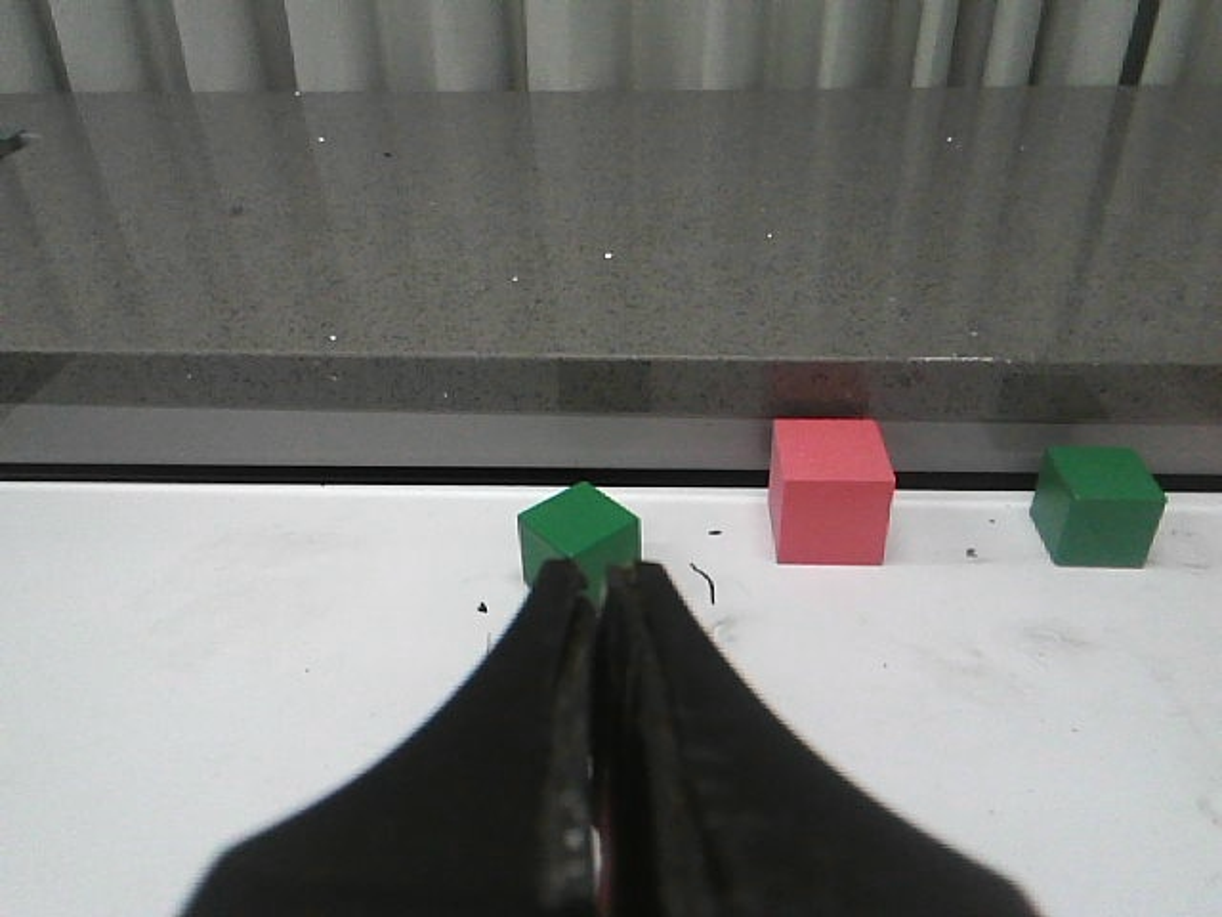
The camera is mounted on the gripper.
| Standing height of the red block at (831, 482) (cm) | 6.1 |
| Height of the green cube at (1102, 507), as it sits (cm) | 4.9 |
